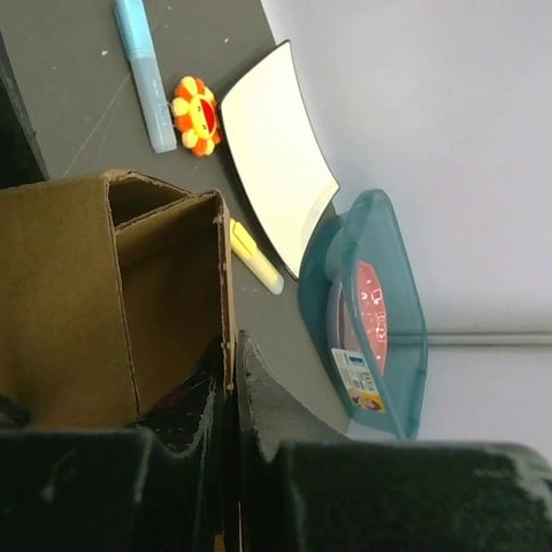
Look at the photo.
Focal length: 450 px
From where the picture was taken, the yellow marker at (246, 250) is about 45.6 cm away.
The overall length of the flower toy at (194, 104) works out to 6.9 cm.
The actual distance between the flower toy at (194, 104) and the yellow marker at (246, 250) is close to 14.6 cm.
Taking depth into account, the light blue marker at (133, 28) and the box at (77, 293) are 31.5 cm apart.
